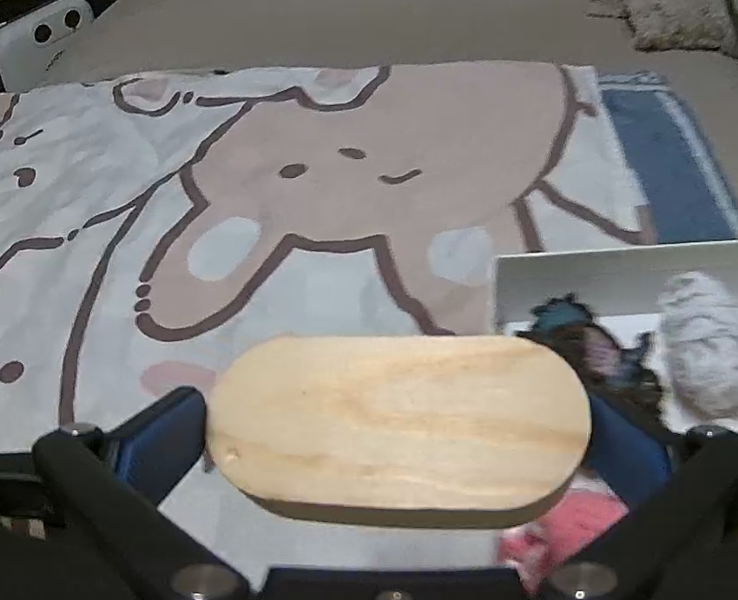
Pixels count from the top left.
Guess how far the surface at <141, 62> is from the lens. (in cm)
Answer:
72.1
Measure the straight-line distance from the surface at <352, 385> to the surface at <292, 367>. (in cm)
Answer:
1.4
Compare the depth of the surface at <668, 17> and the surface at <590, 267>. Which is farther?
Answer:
surface at <668, 17>
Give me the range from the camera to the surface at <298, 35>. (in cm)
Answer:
71.9
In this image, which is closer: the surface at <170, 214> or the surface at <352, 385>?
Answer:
surface at <352, 385>
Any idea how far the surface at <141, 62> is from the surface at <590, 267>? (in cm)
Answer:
61.8
